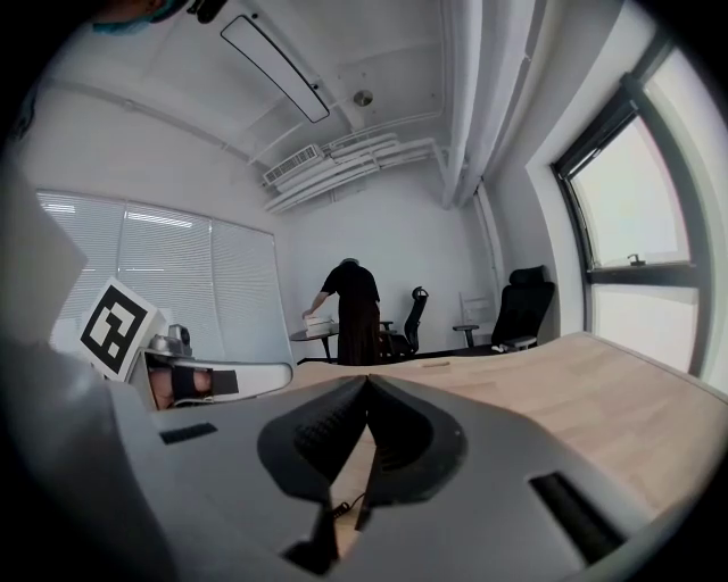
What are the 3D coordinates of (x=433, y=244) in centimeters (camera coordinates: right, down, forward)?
(89.7, -60.5, 215.7)

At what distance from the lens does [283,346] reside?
265.1 cm

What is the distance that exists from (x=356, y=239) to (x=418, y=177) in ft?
4.227

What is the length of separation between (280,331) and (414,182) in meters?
3.111

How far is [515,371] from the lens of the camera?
40.9 cm

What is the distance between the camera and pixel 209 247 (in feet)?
5.462

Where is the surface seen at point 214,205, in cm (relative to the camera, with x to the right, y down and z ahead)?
(-200.2, -112.7, 168.8)

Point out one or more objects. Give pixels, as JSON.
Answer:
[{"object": "cord", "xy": [340, 508]}]

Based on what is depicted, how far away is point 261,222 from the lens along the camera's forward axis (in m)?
2.419

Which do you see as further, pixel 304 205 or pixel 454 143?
pixel 304 205

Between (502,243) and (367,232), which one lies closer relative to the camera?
(502,243)

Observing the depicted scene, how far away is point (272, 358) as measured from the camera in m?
2.403

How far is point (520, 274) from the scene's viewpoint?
1.215 m

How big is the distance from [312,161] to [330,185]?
0.447 m

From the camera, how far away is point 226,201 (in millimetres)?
1855

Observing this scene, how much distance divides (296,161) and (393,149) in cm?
125.1

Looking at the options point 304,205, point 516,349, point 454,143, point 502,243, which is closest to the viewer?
point 516,349

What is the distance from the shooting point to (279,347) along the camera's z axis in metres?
2.557
